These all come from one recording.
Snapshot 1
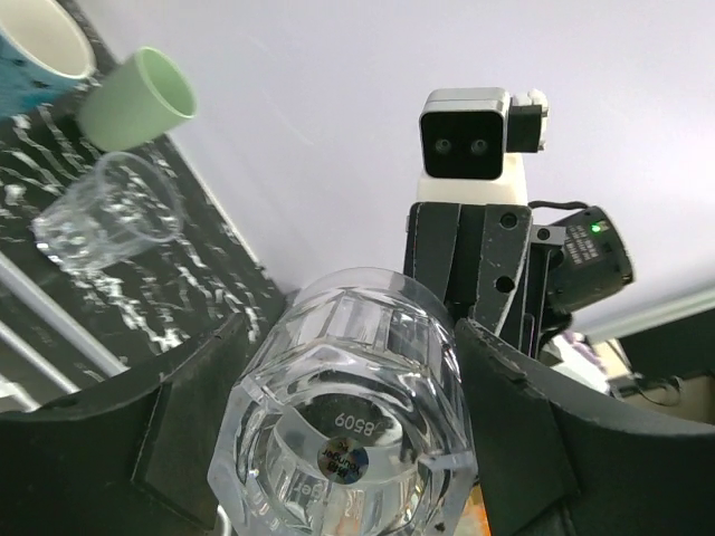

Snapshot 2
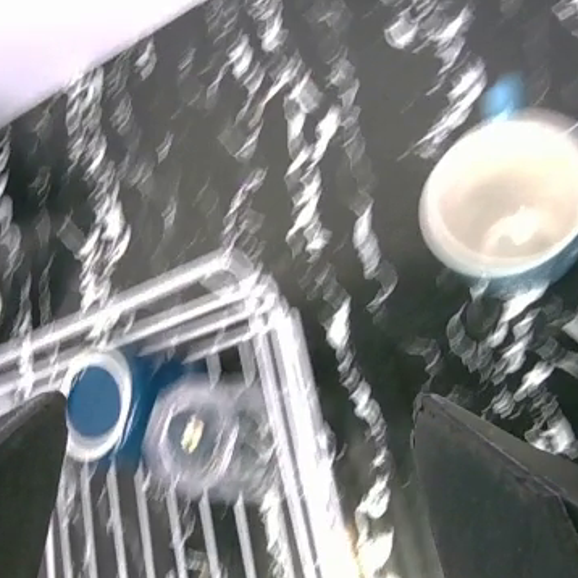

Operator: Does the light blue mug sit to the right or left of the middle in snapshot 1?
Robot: left
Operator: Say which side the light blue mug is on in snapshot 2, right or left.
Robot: right
